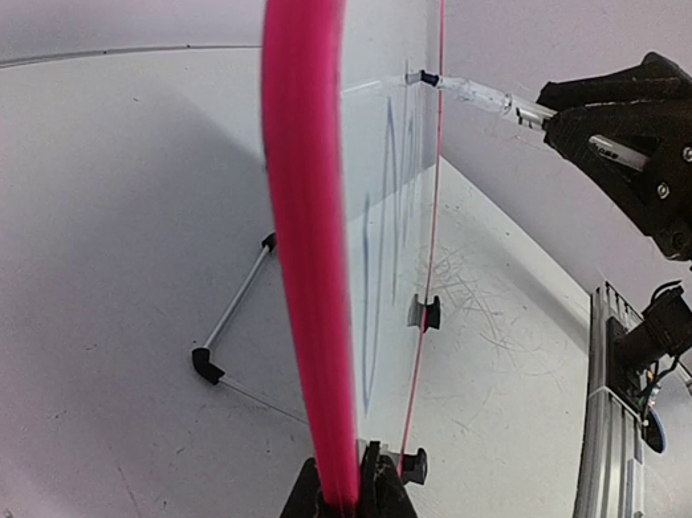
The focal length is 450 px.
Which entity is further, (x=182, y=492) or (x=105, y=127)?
(x=105, y=127)

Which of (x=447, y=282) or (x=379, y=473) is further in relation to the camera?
(x=447, y=282)

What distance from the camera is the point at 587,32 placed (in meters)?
0.59

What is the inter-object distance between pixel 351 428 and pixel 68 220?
1.006 ft

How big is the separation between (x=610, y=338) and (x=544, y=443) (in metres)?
0.30

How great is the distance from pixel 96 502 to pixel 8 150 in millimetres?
278

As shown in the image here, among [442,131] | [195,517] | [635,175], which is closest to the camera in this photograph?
[635,175]

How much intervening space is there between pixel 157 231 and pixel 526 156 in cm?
62.5

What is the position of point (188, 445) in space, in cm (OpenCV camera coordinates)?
(-9.0, 10.8, 23.5)

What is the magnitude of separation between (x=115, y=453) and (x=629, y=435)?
1.798 feet

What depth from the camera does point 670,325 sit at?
0.50 m

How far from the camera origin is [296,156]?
41 millimetres

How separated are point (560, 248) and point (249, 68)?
0.61 m

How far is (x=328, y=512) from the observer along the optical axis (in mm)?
74

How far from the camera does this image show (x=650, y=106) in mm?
140

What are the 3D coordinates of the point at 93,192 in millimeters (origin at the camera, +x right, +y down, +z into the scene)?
(-200, -51, 316)

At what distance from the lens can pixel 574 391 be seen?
0.48 metres

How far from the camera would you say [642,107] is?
0.458 ft

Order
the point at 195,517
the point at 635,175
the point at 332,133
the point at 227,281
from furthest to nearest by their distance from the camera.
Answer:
the point at 227,281, the point at 195,517, the point at 635,175, the point at 332,133

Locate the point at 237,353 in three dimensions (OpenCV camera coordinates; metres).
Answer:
(-0.073, 0.064, 0.297)

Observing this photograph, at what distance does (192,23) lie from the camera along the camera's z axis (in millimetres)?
557

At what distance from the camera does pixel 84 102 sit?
1.229 ft
